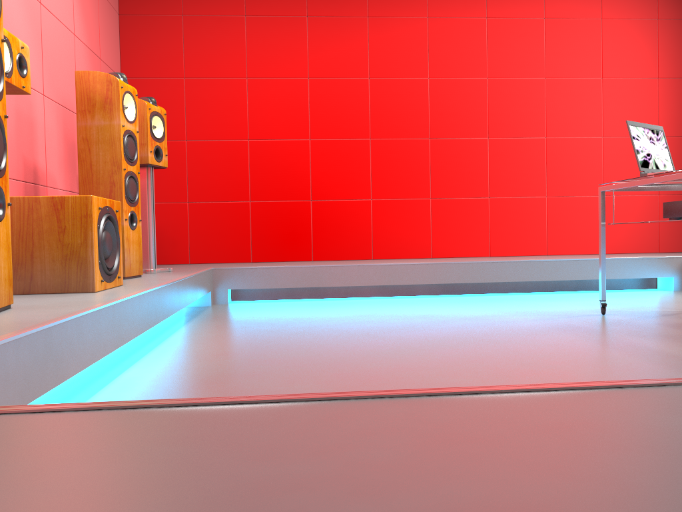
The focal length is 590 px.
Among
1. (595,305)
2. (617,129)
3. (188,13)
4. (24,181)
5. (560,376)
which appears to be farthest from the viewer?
(617,129)

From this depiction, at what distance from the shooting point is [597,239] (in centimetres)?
507

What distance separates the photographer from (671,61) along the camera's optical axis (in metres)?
5.08

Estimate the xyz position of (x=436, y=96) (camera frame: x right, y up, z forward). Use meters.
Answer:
(0.80, 1.33, 4.92)

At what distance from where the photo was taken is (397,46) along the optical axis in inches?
192

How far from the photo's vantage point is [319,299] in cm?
426

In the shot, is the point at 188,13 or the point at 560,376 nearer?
the point at 560,376

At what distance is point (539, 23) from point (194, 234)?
11.1ft

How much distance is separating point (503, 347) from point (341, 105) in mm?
3093

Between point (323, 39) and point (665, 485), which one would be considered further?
point (323, 39)

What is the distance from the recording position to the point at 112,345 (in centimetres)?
180

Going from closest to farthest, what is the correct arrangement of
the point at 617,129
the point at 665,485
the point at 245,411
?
the point at 665,485 < the point at 245,411 < the point at 617,129

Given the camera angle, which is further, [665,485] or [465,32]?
[465,32]

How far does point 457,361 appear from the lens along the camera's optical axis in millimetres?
2033

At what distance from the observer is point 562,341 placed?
238cm

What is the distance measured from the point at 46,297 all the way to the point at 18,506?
5.91ft

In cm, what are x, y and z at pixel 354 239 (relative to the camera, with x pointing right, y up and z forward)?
(11, 14, 490)

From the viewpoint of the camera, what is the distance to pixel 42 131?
321cm

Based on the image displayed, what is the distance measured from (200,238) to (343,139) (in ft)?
4.67

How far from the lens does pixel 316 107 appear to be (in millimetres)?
4846

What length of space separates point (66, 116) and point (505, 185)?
3.37 metres

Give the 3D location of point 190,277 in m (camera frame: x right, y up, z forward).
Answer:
(-0.81, -0.12, 3.16)

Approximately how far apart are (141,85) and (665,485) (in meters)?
4.92
